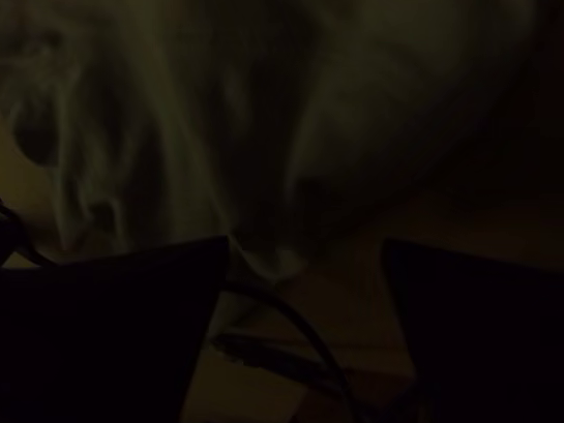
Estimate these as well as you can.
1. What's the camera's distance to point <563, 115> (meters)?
about 0.085 m
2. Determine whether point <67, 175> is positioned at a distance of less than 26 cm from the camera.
yes
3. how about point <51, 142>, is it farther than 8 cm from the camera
yes
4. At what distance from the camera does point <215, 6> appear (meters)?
about 0.085 m
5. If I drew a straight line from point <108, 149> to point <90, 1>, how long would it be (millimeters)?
about 60 mm
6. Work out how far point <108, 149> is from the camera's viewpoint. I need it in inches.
about 5.3 in
